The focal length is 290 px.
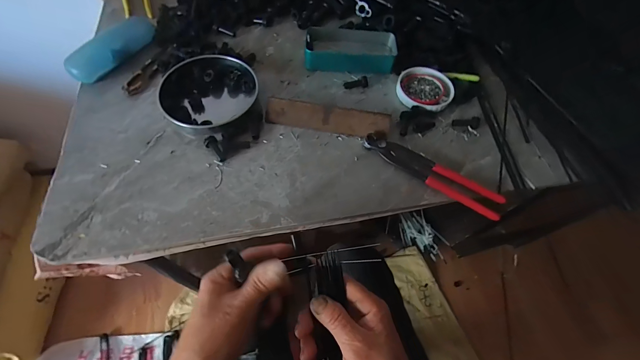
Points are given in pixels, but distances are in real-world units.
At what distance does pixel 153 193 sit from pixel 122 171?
0.197ft

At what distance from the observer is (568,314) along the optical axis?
110.8cm

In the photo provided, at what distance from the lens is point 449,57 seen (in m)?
0.53

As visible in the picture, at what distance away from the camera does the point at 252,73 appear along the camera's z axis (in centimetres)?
44.7

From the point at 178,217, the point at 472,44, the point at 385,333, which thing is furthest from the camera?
the point at 472,44

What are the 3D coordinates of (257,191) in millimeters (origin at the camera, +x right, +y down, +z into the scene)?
(-82, 14, 378)

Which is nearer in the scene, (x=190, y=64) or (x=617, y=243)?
(x=190, y=64)

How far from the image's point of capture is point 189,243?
1.135ft

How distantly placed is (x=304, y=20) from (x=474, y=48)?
31.8 centimetres

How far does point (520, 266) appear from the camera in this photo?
3.862 feet

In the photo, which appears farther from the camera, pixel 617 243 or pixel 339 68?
pixel 617 243

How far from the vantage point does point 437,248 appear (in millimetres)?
1111

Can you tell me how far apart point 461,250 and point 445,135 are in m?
0.91

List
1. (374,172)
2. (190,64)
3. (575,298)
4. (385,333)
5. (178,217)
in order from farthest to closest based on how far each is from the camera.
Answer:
(575,298), (190,64), (374,172), (178,217), (385,333)

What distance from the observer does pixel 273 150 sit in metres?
0.41

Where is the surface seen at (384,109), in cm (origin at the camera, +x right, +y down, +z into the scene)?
(10.3, -11.3, 46.6)

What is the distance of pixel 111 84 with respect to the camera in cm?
46.0

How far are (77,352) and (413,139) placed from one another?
4.012 feet

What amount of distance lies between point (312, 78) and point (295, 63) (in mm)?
50

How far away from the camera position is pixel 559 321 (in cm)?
111.8

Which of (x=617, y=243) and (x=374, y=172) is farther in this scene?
(x=617, y=243)

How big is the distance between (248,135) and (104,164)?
192 millimetres

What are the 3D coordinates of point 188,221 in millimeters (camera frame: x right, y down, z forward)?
(-160, 51, 353)
